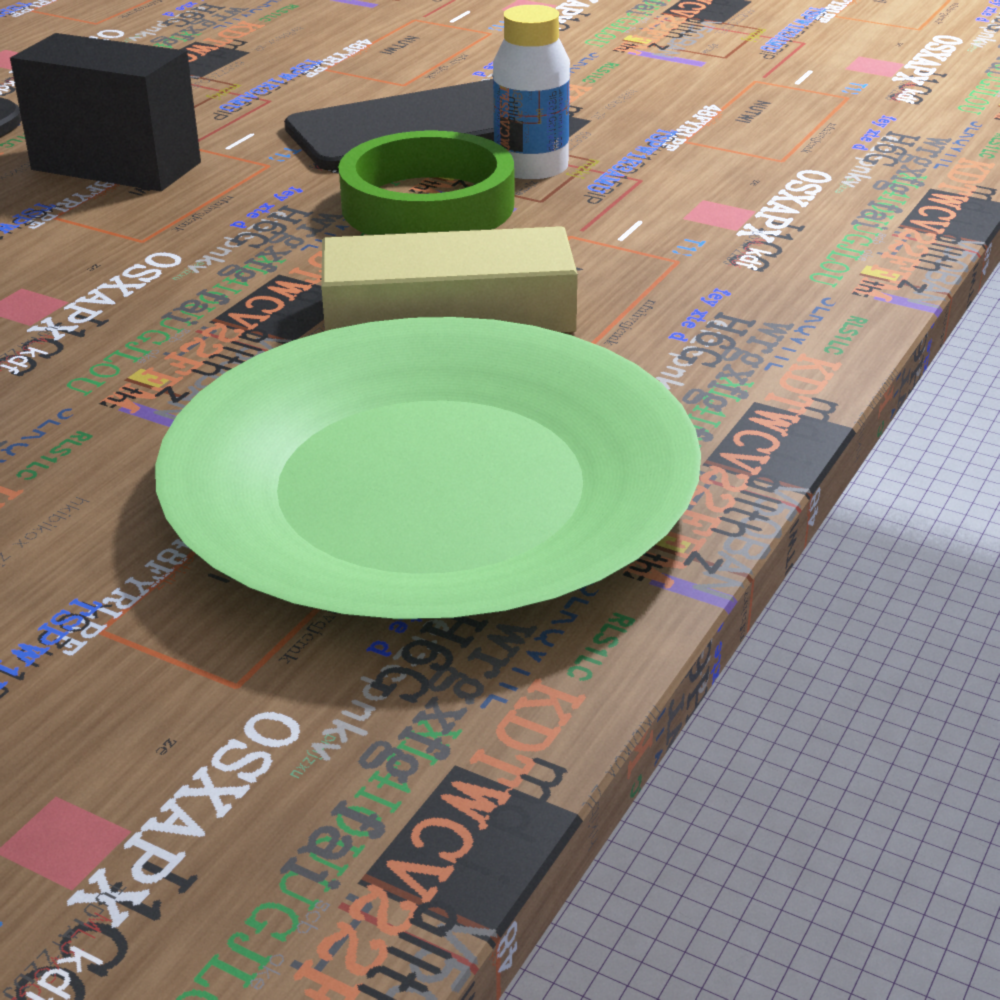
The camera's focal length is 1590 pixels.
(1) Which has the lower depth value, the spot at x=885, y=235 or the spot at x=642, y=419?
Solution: the spot at x=642, y=419
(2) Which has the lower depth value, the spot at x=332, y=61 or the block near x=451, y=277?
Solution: the block near x=451, y=277
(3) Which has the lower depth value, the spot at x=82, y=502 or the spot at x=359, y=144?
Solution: the spot at x=82, y=502
